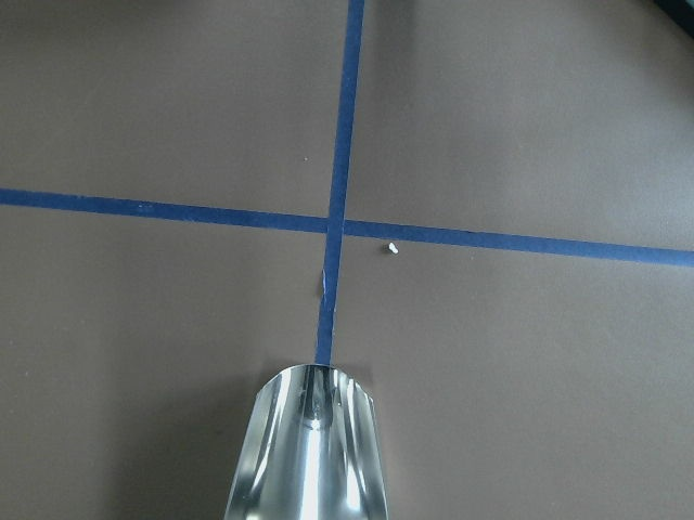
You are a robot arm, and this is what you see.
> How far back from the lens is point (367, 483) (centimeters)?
Roughly 30 cm
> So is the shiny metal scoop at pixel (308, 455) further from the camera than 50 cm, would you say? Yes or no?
No
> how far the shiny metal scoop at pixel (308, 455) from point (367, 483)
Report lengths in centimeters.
Roughly 4 cm
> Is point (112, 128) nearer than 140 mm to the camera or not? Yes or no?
No
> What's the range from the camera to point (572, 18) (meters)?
Roughly 0.32 m
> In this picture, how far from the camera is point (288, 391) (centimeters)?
Roughly 31 cm
